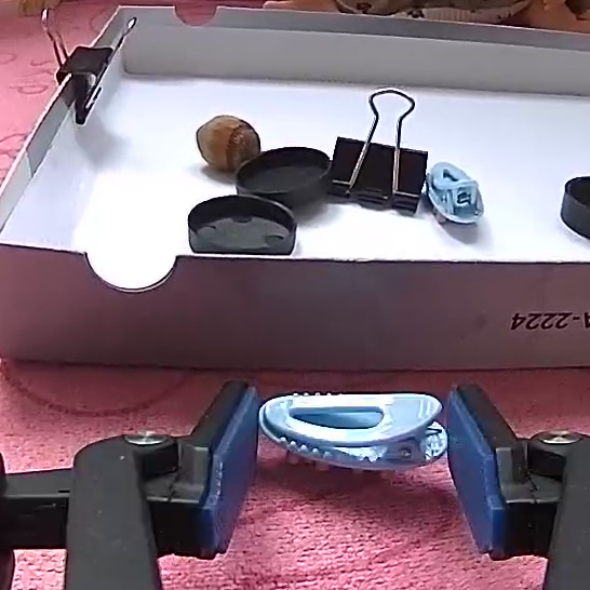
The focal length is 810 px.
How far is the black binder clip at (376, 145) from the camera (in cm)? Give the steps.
Real span ≈ 3.2 cm
Edge pixels: (336, 138), (426, 155)
Span in the image = √((426 - 336)² + (155 - 138)²) = 92 px
Depth = focal length · real span / span in the image = 810 · 3.2 / 92 = 28.2 cm
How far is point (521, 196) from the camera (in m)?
0.299
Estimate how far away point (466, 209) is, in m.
0.265
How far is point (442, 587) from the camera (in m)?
0.145
